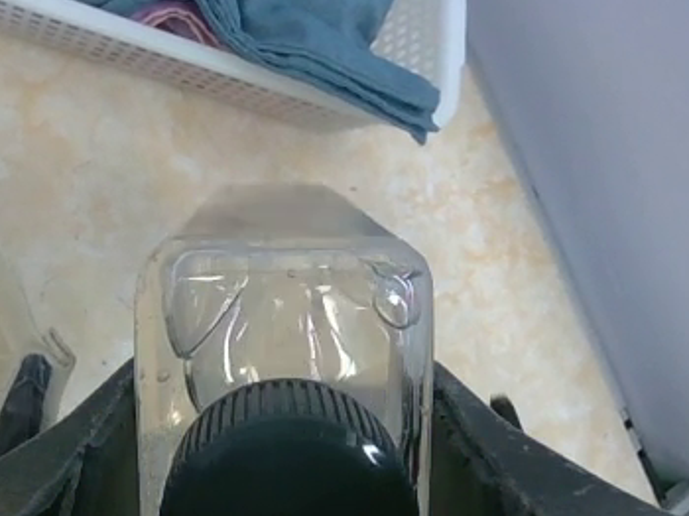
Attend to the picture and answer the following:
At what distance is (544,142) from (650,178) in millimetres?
106

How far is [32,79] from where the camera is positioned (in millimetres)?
492

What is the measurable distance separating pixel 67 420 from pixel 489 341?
0.552 meters

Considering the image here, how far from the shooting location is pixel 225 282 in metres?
0.121

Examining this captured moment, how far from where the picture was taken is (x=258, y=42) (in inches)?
17.58

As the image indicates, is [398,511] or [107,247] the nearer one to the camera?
[398,511]

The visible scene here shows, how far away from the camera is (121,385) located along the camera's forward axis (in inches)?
5.07

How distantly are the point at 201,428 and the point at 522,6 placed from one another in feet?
2.204

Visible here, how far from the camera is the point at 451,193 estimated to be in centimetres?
65.4

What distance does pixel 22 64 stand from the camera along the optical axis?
1.614 ft

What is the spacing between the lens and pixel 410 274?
125 mm

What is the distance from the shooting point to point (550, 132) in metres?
0.727

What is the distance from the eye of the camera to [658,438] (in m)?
0.737

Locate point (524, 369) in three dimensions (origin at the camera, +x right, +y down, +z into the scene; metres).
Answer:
(0.148, 0.092, 0.648)

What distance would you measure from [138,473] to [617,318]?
665 mm

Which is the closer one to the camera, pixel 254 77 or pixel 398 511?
pixel 398 511

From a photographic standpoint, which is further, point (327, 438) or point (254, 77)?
point (254, 77)

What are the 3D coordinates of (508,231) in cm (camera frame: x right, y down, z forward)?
(14.0, -2.3, 67.7)

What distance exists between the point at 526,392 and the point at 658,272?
162 mm

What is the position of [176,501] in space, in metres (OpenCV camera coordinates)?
(-0.023, 0.033, 0.103)

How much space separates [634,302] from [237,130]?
1.302ft

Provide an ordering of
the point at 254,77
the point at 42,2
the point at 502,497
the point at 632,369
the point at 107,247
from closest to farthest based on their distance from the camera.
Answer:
the point at 502,497 → the point at 42,2 → the point at 254,77 → the point at 107,247 → the point at 632,369

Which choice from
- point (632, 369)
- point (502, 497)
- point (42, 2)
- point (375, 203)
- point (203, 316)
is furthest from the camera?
point (632, 369)
